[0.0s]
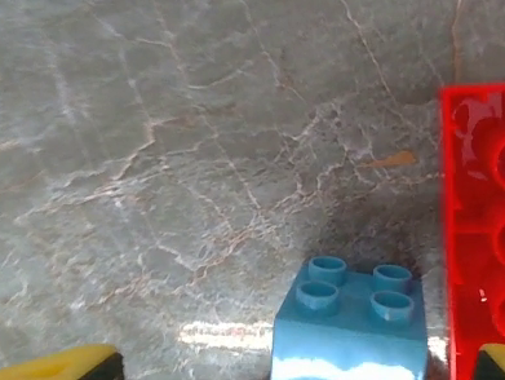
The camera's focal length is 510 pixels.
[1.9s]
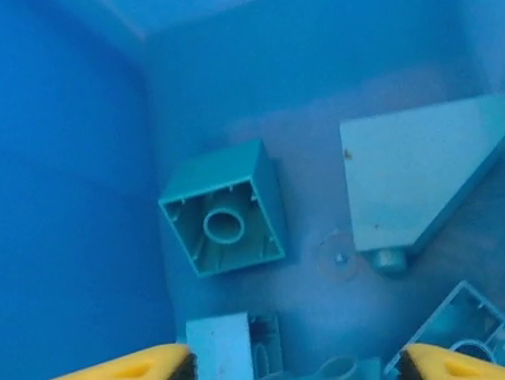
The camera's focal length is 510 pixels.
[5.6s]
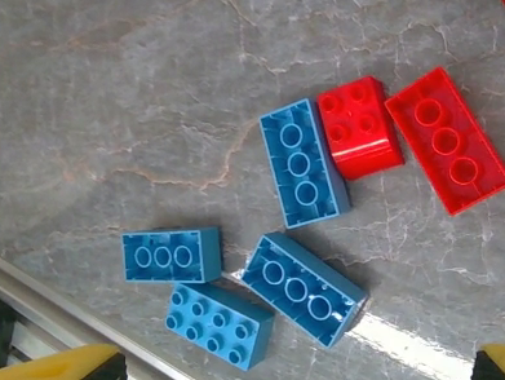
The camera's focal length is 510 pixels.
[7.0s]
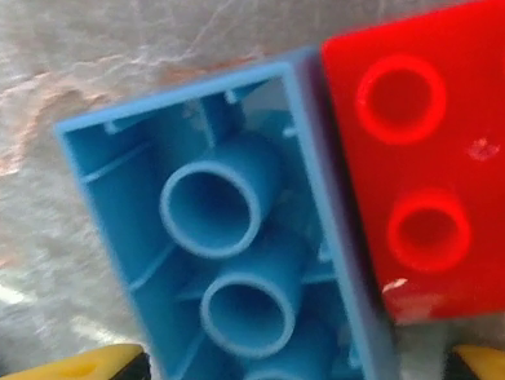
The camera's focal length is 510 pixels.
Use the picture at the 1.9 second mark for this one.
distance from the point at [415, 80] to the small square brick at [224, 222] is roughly 3.3 in
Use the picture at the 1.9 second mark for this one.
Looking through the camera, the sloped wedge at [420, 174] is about 5.4 in away.
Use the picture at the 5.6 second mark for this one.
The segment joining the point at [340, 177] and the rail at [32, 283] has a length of 11.1 in.
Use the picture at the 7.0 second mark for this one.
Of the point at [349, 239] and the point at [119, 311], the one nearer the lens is the point at [349, 239].
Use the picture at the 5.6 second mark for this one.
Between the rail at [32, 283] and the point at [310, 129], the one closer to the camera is the point at [310, 129].
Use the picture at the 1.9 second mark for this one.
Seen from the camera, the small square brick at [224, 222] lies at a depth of 6.7 in.
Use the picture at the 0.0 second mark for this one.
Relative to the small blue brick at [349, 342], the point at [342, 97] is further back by 0.8 in.
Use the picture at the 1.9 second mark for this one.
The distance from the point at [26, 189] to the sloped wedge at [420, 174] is 4.1 in.
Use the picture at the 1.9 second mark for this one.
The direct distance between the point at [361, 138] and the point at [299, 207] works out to 1.7 in.
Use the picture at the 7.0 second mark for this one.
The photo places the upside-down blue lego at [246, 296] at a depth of 3.0 in.
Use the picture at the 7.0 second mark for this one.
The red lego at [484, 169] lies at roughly 2.2 in from the camera.
